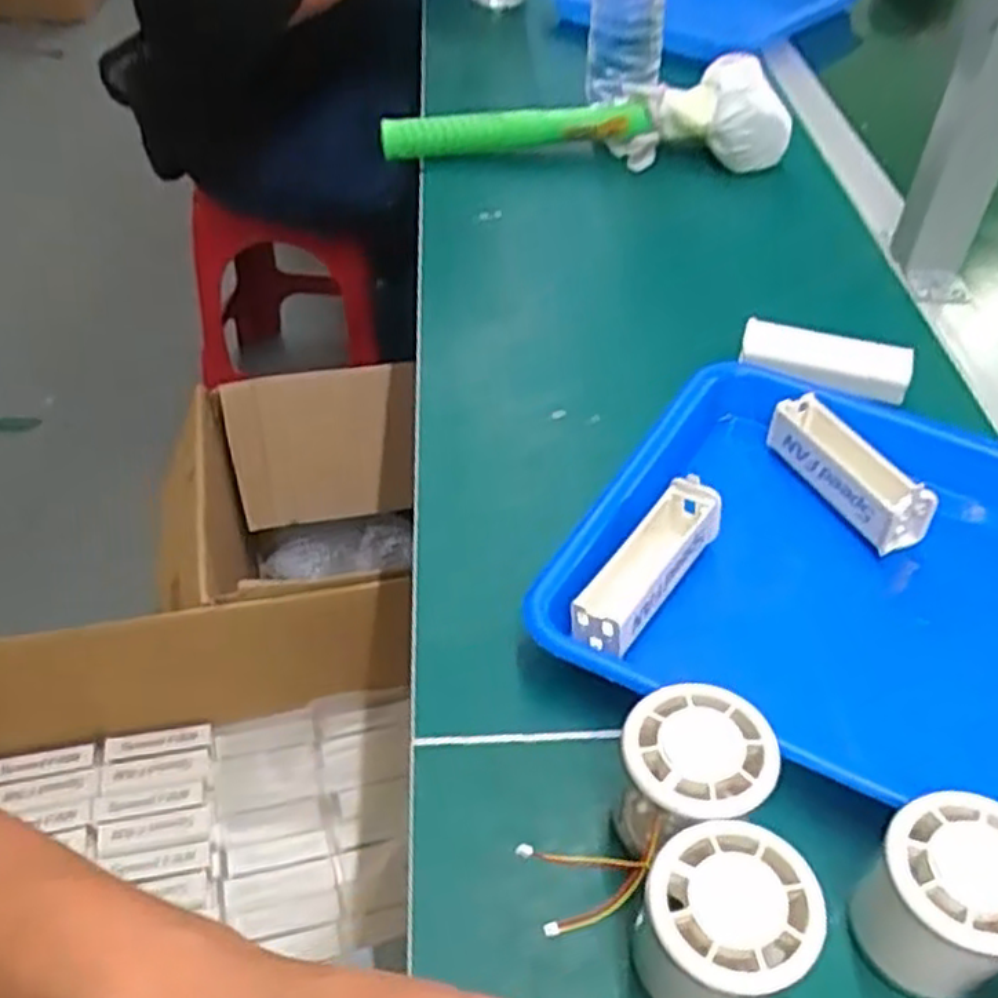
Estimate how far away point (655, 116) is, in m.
0.750
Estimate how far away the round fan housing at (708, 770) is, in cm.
37.2
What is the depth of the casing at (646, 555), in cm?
45.8
